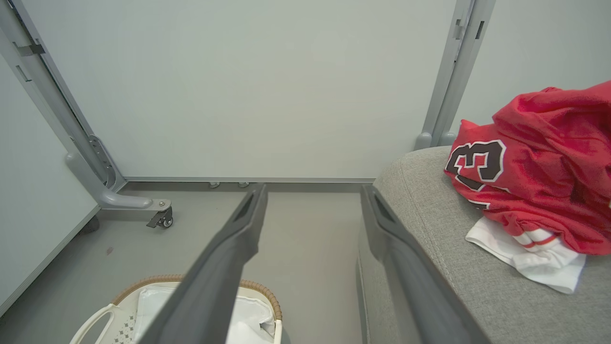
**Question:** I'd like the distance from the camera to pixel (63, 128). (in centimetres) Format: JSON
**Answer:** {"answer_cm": 56}

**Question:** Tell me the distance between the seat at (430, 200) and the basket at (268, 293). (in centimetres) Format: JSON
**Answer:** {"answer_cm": 29}

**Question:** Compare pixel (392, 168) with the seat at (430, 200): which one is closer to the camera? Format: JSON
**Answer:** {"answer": "seat at (430, 200)"}

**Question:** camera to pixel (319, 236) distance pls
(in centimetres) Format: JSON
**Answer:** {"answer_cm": 66}

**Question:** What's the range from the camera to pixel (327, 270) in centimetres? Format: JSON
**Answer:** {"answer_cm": 57}

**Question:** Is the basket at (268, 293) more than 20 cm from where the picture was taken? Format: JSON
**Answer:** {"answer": true}

